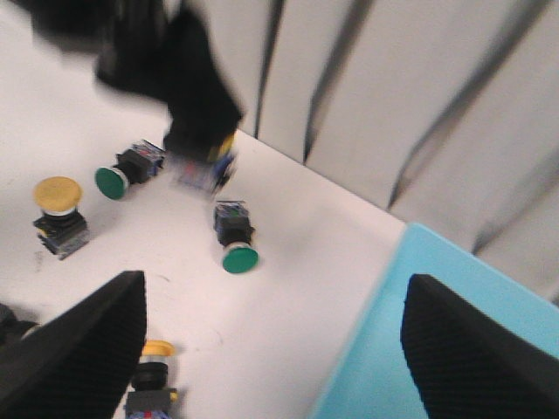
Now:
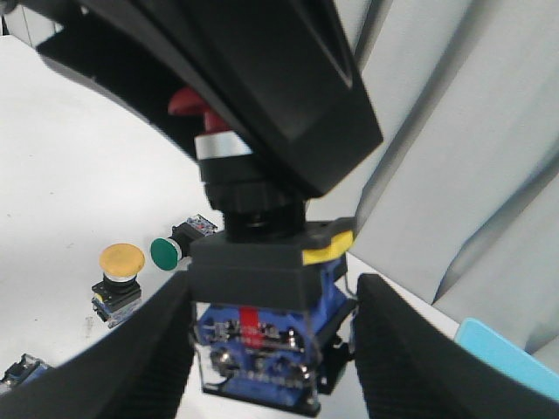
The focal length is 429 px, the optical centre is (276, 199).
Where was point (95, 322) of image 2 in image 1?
[45, 256]
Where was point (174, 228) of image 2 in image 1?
[117, 156]
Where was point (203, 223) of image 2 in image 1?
[149, 148]
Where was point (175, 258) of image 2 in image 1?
[122, 186]
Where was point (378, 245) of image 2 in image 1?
[332, 157]
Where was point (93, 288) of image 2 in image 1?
[35, 224]
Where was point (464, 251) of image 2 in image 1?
[414, 157]
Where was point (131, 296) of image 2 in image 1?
[76, 228]
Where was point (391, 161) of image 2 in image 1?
[338, 69]
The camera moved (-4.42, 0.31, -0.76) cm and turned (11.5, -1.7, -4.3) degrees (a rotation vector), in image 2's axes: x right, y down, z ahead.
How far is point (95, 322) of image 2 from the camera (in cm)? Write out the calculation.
Same point in image 1: (45, 256)
Lens distortion: small
With the camera's turn undone = (45, 256) rotated by (-11.5, 1.7, 4.3) degrees = (45, 328)
Disparity in x = 45 - 95 = -50 px
Pixels from centre = 45 - 276 = -231 px
Depth = (focal length × move right - pixels from centre × move ahead) / disparity = (429 × (-4.42) - (-231) × (-0.76)) / (-50) = (-1896.18 - 175.56) / (-50) = -2071.74 / (-50) = 41.4 cm
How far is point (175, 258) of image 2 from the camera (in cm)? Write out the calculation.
Same point in image 1: (122, 186)
Lens distortion: small
With the camera's turn undone = (122, 186) rotated by (-11.5, 1.7, 4.3) degrees = (133, 261)
Disparity in x = 133 - 175 = -42 px
Pixels from centre = 133 - 276 = -143 px
Depth = (focal length × move right - pixels from centre × move ahead) / disparity = (429 × (-4.42) - (-143) × (-0.76)) / (-42) = (-1896.18 - 108.68) / (-42) = -2004.86 / (-42) = 47.7 cm
